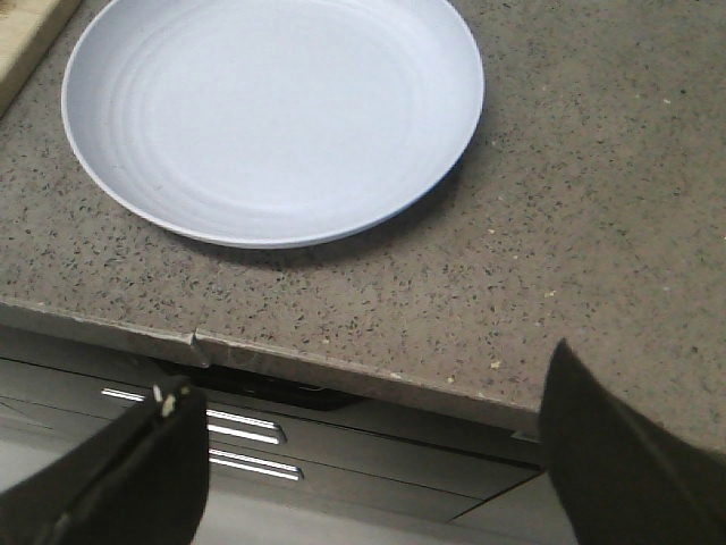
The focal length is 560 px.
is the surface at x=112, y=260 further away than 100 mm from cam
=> yes
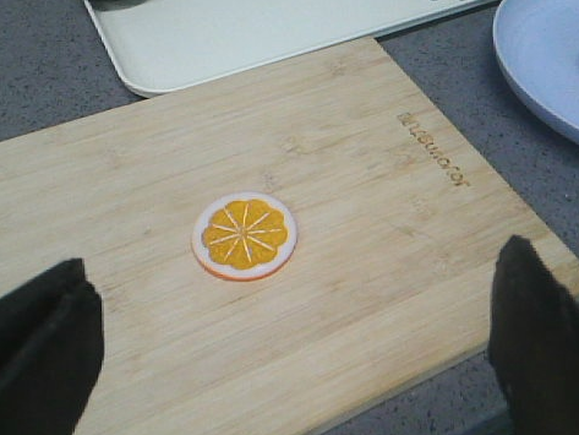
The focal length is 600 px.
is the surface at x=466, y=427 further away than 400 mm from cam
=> no
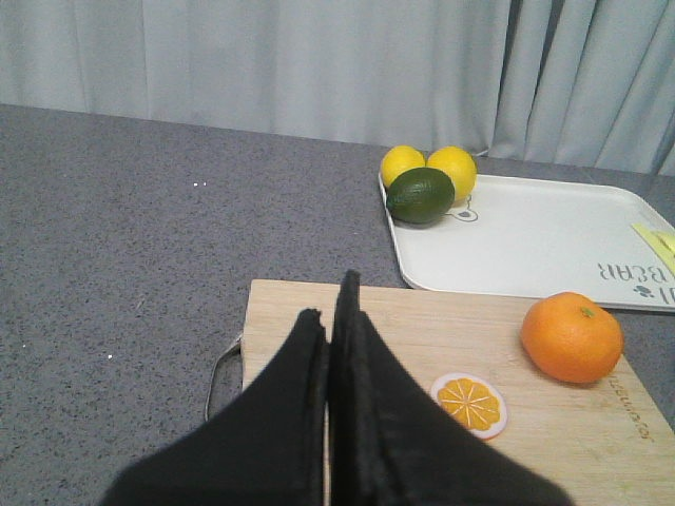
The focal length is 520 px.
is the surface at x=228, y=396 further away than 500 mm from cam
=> no
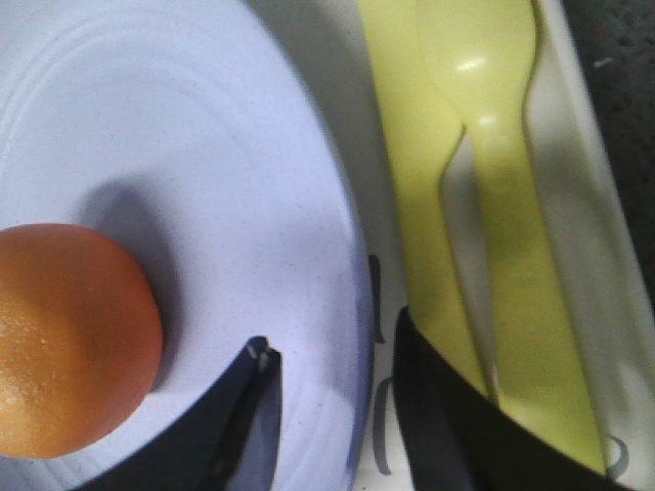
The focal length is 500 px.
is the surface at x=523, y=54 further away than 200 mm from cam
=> no
